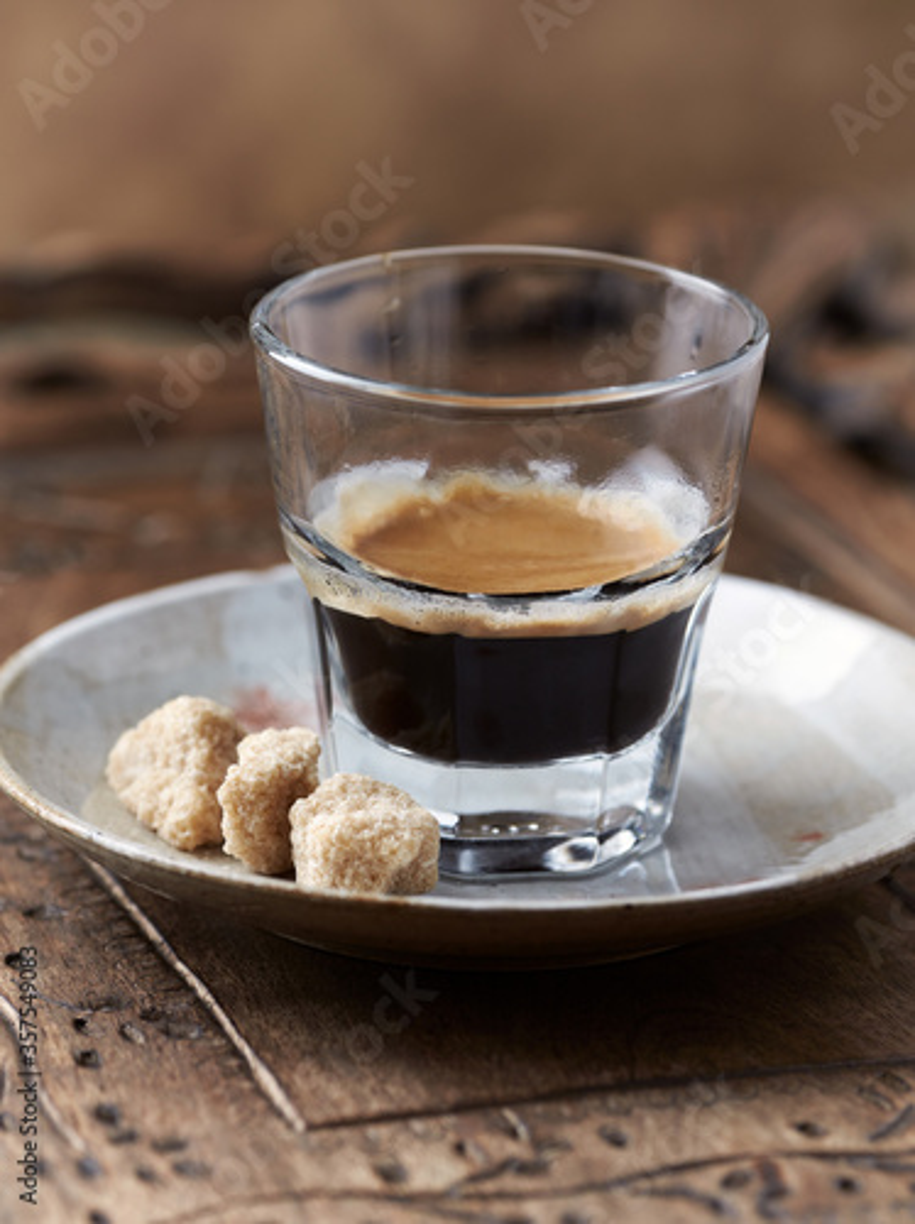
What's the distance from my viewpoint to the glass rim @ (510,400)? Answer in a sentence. Relative to the camera, the glass rim @ (510,400) sits at a depth of 32.3 cm.
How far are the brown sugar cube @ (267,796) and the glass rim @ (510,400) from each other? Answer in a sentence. Measured in 3D, the distance from the brown sugar cube @ (267,796) to the glass rim @ (510,400) is 6.3 cm.
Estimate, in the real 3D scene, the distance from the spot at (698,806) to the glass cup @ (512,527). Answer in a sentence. The direct distance between the spot at (698,806) and the glass cup @ (512,527) works out to 4.8 cm.
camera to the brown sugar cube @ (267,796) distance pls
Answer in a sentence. From the viewpoint of this photo, the brown sugar cube @ (267,796) is 34.1 cm away.
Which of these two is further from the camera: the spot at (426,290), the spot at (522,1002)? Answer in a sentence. Between the spot at (426,290) and the spot at (522,1002), the greater distance from the camera belongs to the spot at (426,290).
